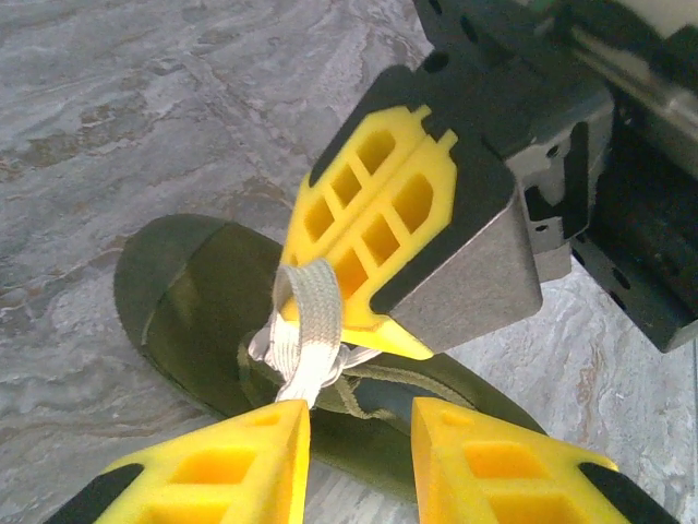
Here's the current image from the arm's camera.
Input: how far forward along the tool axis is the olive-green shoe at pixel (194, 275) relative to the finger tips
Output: Roughly 14 centimeters.
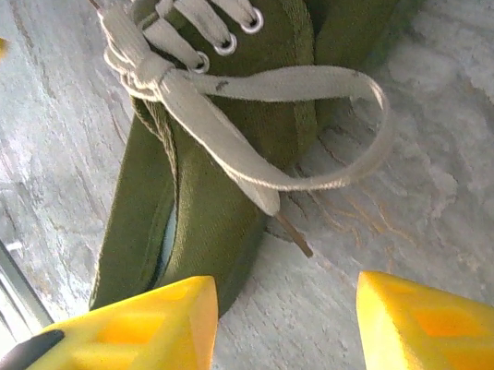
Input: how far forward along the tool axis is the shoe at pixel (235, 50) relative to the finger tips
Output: Roughly 5 centimeters.
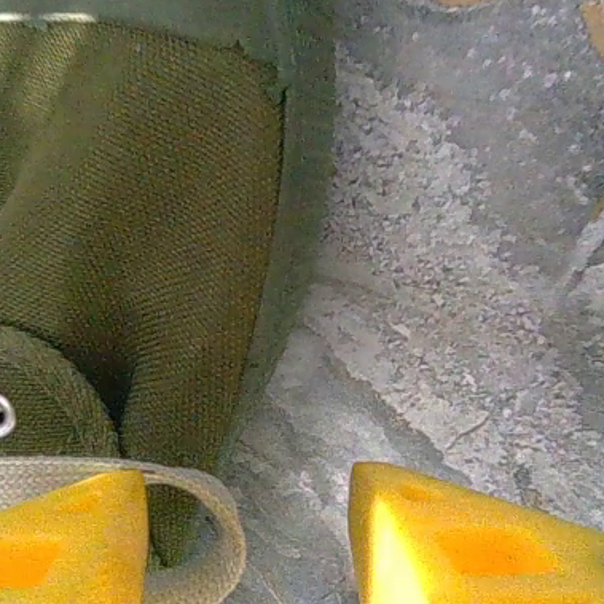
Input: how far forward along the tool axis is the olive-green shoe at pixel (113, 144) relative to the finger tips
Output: Roughly 3 centimeters.
